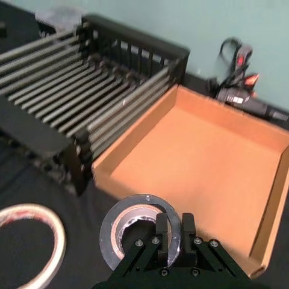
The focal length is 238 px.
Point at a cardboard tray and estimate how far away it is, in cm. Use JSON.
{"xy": [207, 156], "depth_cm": 33.9}
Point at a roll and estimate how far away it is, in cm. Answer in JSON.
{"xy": [130, 218], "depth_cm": 18.5}
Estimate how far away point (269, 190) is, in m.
0.31
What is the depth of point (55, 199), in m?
0.27
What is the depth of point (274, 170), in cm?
33.6
